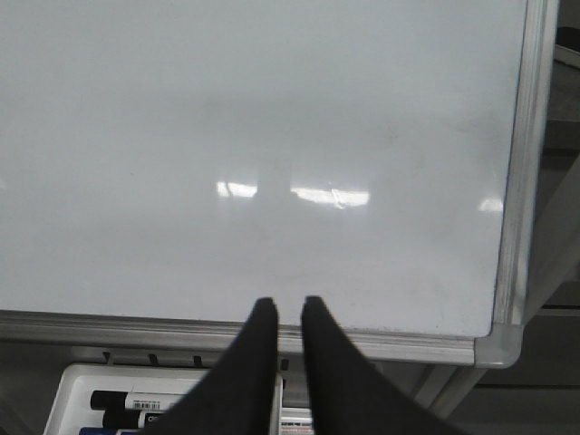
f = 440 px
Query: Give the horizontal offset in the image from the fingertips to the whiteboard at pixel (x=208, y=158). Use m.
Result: 0.051 m to the left.
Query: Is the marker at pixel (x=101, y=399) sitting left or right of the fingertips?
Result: From what I can see, left.
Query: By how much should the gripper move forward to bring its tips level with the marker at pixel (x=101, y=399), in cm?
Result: 21.9 cm along the approach axis.
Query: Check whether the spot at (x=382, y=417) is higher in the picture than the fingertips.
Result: No.
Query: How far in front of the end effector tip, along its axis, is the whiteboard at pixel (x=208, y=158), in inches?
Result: 6.9 in forward.
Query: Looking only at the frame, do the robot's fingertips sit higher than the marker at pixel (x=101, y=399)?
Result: Yes.
